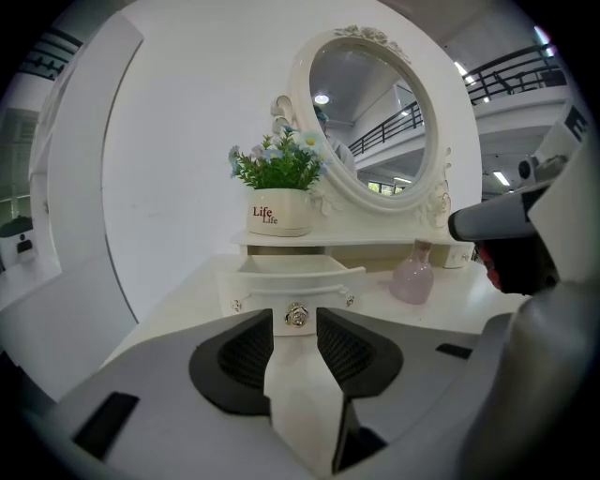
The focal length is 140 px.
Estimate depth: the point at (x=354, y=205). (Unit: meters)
0.348 meters from the camera.
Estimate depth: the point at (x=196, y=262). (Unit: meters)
0.370 meters from the camera.
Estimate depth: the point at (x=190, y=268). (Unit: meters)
0.374 meters from the camera.
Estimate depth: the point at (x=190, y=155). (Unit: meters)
0.286 meters from the camera.
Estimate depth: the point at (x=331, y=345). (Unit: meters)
0.075 meters from the camera.
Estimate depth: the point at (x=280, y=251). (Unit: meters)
0.242 meters from the camera.
